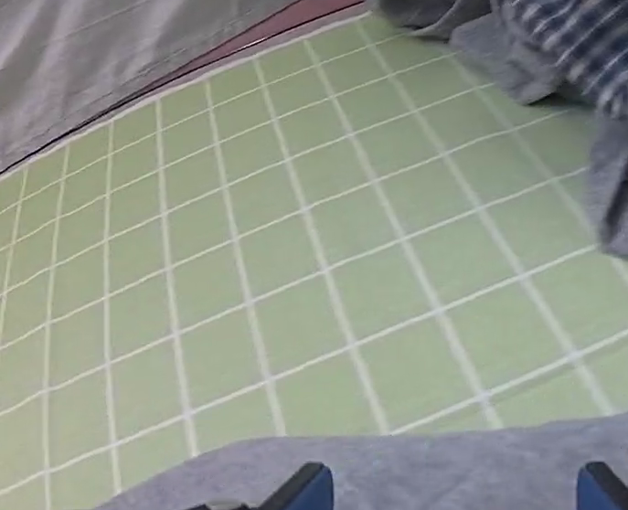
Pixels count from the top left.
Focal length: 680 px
<question>I need the actual distance from the point at (58, 283) to the point at (324, 122), not the on-screen one. (Unit: centimetres) Round it. Format: JSON</question>
<answer>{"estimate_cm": 16}</answer>
<question>For the point at (341, 390) and the point at (324, 122), which is farther from the camera? Format: JSON</question>
<answer>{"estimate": "point at (324, 122)"}</answer>
<question>At what distance from the camera does the point at (330, 392) appear? (Unit: centimetres) Round it. Format: JSON</question>
<answer>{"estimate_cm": 25}</answer>
<question>If I'm looking through this camera, how far away is the point at (58, 283)? (Unit: centimetres) Round it. Format: JSON</question>
<answer>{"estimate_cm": 33}</answer>
<question>camera to the point at (122, 239) longer than camera to the point at (422, 227)? Format: JSON</question>
<answer>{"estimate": true}</answer>
<question>Could you tell me how far apart the point at (43, 349) and the point at (341, 390) really are? (Unit: centimetres) Round it. Format: JSON</question>
<answer>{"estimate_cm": 15}</answer>
